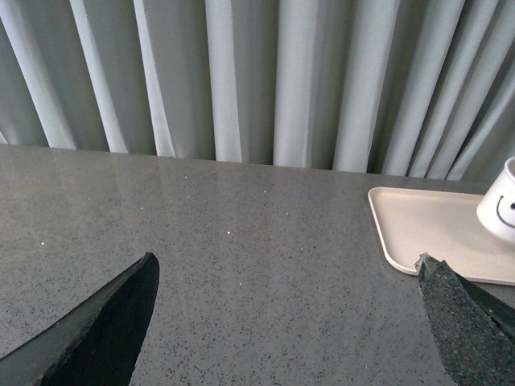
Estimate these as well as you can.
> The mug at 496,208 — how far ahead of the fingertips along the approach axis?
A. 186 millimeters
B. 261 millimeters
B.
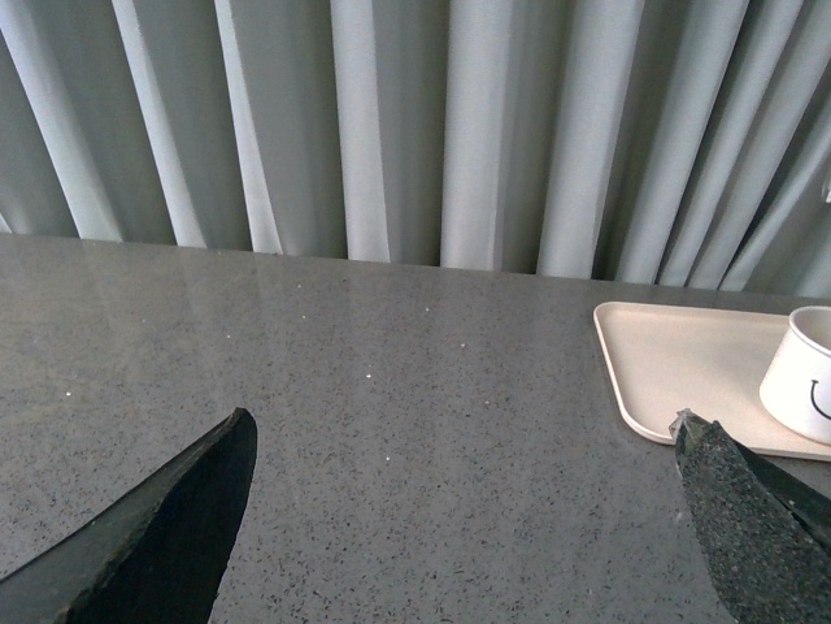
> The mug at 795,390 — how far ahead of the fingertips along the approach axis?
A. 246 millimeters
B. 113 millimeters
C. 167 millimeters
A.
